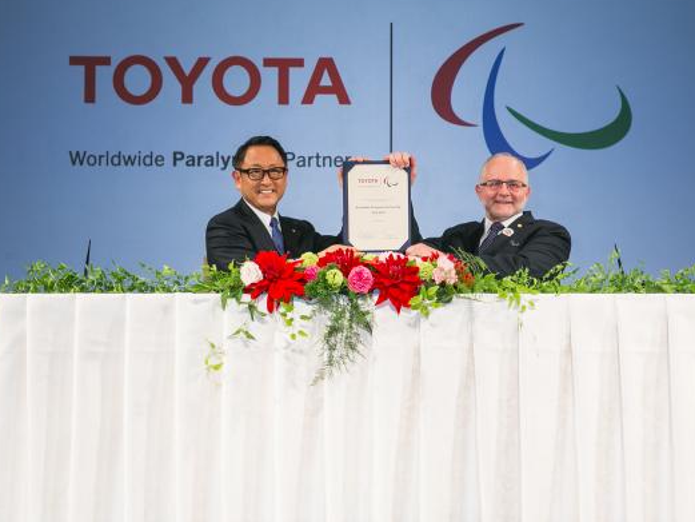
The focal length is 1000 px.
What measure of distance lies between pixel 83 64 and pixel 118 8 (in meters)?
0.39

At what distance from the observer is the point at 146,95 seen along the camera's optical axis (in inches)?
231

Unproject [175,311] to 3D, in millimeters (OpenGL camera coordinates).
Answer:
(-575, -170, -3368)

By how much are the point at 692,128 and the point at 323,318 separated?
11.1ft

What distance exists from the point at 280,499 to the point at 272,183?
1.84 meters

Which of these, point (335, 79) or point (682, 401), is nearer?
point (682, 401)

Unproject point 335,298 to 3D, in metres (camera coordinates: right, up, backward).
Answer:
(-0.04, -0.12, -3.34)

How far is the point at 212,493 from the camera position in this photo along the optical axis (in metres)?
3.34

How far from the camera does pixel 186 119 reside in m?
5.87

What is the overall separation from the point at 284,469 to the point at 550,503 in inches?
35.2

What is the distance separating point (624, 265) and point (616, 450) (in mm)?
2574

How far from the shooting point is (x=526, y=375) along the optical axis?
3.32m

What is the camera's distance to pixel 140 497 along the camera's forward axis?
3326mm

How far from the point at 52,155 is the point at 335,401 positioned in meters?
3.23

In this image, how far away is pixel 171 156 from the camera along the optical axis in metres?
5.85

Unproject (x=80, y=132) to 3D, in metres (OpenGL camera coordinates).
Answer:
(-1.55, 0.74, -5.87)

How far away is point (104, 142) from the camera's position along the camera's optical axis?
5860 millimetres

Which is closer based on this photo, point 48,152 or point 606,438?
point 606,438

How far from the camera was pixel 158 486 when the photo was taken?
3342 mm

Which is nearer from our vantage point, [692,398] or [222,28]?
[692,398]

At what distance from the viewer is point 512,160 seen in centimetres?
462
